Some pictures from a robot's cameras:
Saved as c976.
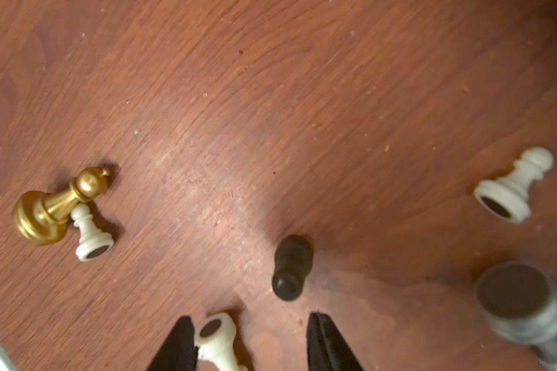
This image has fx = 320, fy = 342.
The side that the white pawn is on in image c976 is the right.
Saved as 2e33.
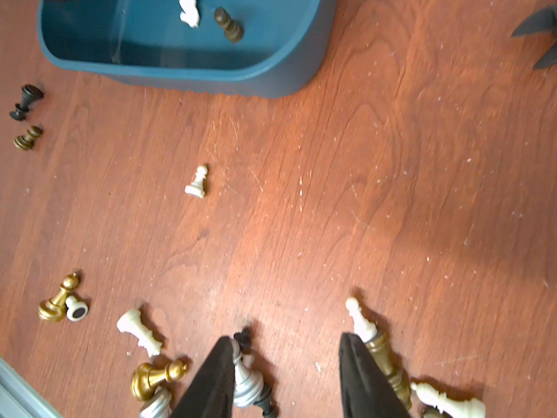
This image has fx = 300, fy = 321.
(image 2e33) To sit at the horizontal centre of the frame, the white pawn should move right.
